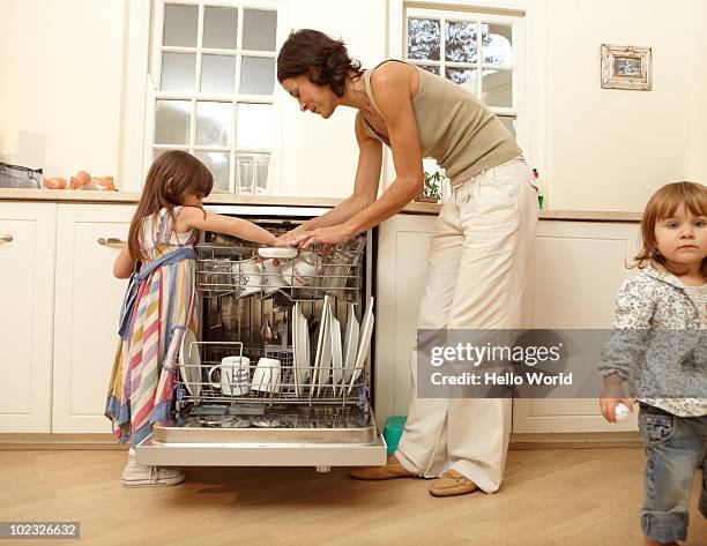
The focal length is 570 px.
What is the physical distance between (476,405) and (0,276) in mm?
1656

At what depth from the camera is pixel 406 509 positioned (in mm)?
1502

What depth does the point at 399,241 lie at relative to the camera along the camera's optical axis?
6.49 feet

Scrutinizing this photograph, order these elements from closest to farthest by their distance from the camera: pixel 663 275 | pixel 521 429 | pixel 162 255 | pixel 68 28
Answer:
1. pixel 663 275
2. pixel 162 255
3. pixel 521 429
4. pixel 68 28

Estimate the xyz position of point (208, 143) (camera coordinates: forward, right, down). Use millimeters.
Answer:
(2895, -742, -662)

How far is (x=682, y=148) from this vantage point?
2889mm

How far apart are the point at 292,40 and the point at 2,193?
1.15m

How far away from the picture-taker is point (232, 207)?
6.14 feet

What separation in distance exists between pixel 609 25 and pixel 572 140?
63cm

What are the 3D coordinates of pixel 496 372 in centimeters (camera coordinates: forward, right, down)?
(172, 43, 30)

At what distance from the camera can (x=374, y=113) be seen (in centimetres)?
171

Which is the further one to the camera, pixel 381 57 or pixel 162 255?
pixel 381 57

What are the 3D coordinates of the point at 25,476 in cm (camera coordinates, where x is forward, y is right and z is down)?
(172, -100, 62)

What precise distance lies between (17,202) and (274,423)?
125 centimetres

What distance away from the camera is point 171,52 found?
2.87 m

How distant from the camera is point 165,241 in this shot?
167cm

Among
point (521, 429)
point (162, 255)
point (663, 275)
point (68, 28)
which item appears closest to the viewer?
point (663, 275)

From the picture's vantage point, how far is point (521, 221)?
1.66 meters

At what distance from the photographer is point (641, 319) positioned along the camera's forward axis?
122 centimetres

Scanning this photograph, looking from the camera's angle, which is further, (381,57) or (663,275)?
(381,57)

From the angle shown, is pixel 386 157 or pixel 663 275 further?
pixel 386 157

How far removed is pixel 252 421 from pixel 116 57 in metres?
2.01

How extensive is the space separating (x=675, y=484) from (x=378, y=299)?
1.04 metres
